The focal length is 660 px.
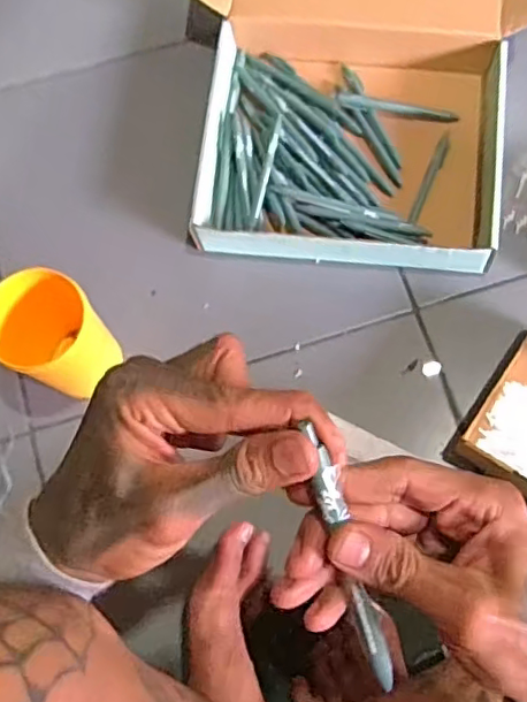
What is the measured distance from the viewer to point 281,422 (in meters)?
0.260

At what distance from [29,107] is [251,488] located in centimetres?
65.0

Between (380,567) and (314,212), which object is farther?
(314,212)

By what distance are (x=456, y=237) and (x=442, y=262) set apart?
5.2 cm

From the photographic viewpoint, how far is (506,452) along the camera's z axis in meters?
0.592

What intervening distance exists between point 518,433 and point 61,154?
558 millimetres

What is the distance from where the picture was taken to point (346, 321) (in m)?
0.687

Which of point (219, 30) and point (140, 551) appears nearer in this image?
point (140, 551)

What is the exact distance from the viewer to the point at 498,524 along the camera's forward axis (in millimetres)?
263

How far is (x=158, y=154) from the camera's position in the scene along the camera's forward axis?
731 millimetres

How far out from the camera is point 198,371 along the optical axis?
0.307 metres

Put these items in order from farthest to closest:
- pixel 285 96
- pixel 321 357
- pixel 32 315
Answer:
pixel 285 96, pixel 321 357, pixel 32 315

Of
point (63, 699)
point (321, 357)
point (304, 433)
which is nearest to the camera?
point (63, 699)

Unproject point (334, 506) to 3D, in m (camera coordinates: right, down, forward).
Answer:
(0.030, 0.065, 0.266)

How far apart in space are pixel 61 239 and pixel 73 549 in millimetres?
517

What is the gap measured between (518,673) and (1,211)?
684 mm

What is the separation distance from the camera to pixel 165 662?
0.595m

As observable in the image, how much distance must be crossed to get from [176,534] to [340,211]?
50.2 centimetres

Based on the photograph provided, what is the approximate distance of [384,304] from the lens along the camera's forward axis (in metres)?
0.682

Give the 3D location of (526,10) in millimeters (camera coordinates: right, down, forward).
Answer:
(278, -355, 694)

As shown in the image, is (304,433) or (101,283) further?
(101,283)

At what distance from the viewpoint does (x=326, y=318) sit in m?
0.693

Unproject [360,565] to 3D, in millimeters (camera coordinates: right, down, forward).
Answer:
(41, 89, 263)
